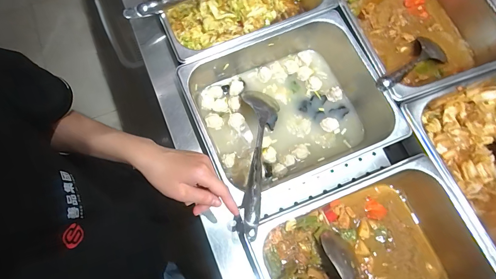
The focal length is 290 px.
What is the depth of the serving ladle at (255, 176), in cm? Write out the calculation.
Opposite edges: (250, 90), (253, 241)
Actual size ≈ 25.4 cm
Size in pixels = √((253 - 250)² + (241 - 90)²) = 151 px
Distance from the camera = focal length · actual size / size in pixels = 290 · 25.4 / 151 = 48.8 cm
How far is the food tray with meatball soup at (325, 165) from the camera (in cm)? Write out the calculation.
Opposite edges: (204, 147), (374, 79)
Actual size ≈ 33.5 cm
Size in pixels = √((374 - 204)² + (147 - 79)²) = 183 px
Distance from the camera = focal length · actual size / size in pixels = 290 · 33.5 / 183 = 53.1 cm
